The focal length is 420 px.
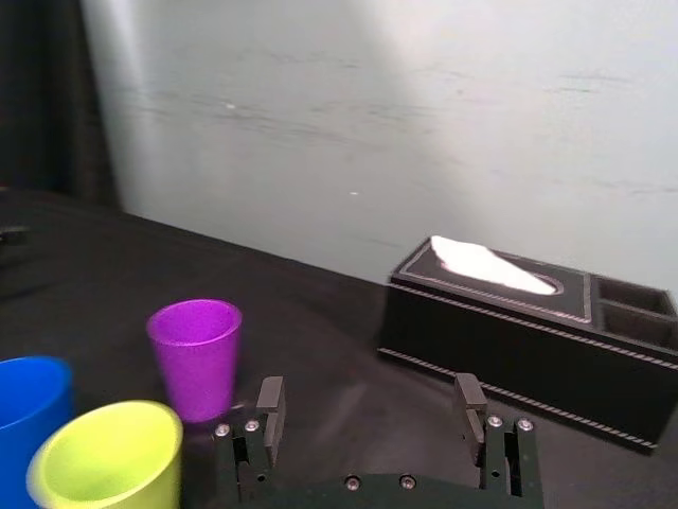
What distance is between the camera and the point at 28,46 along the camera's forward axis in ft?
2.615

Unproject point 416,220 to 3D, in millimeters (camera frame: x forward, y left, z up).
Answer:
(785, -138, 77)

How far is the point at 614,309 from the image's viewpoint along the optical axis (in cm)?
35.8

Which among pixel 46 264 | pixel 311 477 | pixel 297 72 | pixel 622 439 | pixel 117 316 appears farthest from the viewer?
pixel 297 72

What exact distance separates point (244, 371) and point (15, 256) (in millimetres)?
419

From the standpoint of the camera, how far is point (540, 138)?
644mm

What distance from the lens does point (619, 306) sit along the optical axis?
14.00 inches

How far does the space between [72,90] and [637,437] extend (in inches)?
43.81

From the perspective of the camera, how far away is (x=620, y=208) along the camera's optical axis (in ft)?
2.046

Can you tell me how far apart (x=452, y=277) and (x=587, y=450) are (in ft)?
0.574

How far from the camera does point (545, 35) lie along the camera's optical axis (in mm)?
599

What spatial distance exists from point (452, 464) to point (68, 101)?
1020 millimetres

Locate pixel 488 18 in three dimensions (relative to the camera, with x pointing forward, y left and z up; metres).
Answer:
(0.625, -0.220, 0.367)

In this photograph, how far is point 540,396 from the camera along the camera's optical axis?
0.354m

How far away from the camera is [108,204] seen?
1.005m

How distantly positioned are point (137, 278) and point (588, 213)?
2.186 ft

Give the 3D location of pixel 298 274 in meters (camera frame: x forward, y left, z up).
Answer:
(0.580, 0.063, -0.018)

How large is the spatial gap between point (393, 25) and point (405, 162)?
0.226m

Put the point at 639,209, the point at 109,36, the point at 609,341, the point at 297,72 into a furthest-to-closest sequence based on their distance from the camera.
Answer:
the point at 109,36, the point at 297,72, the point at 639,209, the point at 609,341

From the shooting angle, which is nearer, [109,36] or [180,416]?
[180,416]

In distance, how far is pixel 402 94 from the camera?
2.372 feet

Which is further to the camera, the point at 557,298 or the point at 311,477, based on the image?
the point at 557,298

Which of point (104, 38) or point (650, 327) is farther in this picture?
point (104, 38)
